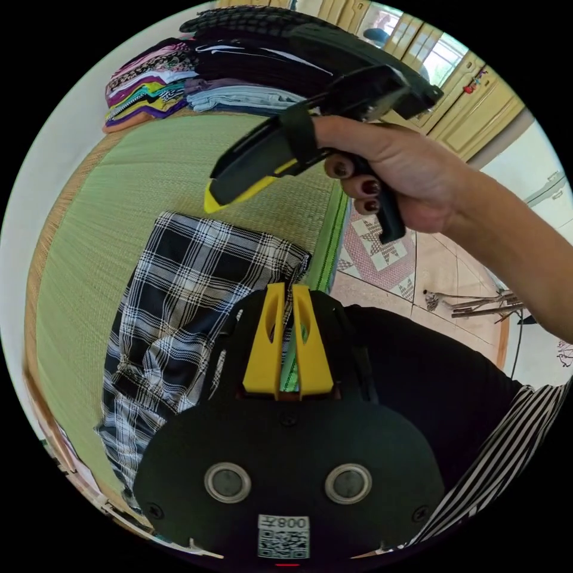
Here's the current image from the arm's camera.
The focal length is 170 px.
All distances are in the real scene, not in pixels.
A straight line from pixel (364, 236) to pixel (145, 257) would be 46.1 inches long.
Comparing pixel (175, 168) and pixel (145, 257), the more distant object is pixel (175, 168).
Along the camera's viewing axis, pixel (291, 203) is 10.4 inches out.
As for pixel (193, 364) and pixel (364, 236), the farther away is pixel (364, 236).
